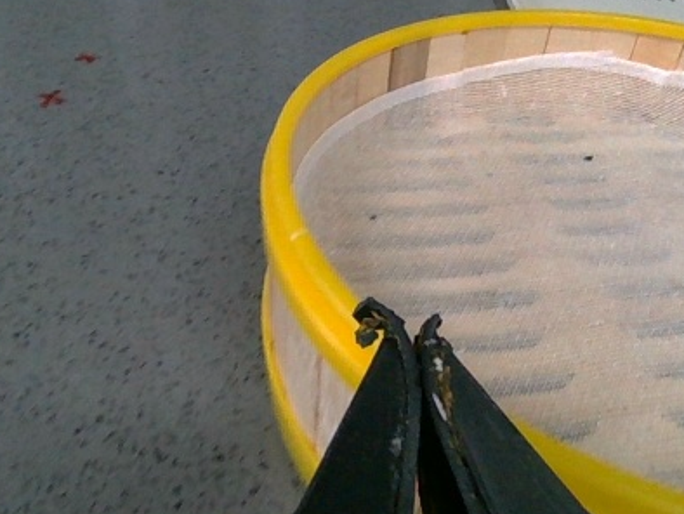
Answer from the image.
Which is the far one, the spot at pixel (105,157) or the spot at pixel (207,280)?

the spot at pixel (105,157)

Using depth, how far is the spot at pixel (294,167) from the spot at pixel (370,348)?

6.9 centimeters

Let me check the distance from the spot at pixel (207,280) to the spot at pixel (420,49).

11.3 centimeters

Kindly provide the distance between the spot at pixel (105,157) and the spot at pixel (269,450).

16.4 centimeters

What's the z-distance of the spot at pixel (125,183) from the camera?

27.6 centimeters

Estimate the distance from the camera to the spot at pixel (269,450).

18.4 centimeters

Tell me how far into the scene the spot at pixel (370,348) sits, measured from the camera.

12.6 centimeters

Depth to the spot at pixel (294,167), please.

18.0 centimeters

